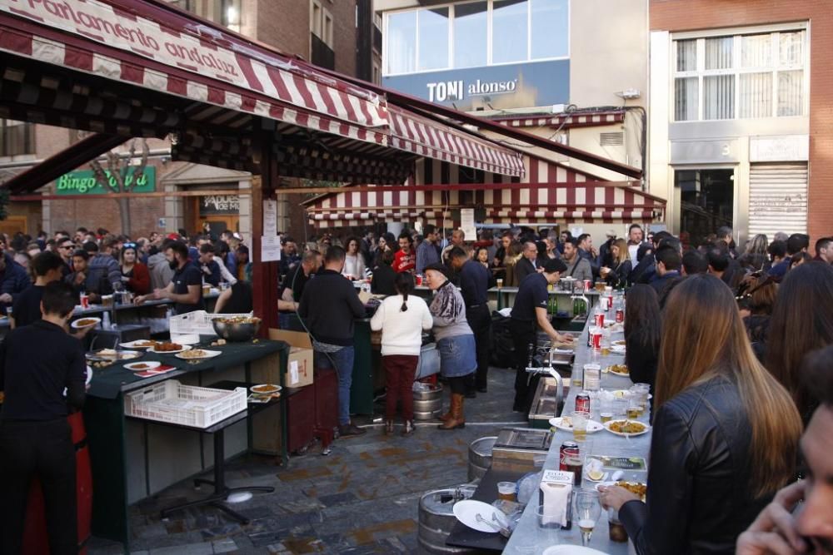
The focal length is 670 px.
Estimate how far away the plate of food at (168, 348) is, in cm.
609.8
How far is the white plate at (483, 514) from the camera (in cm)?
327.9
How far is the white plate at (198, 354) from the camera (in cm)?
579.3
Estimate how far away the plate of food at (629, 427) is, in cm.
412.1
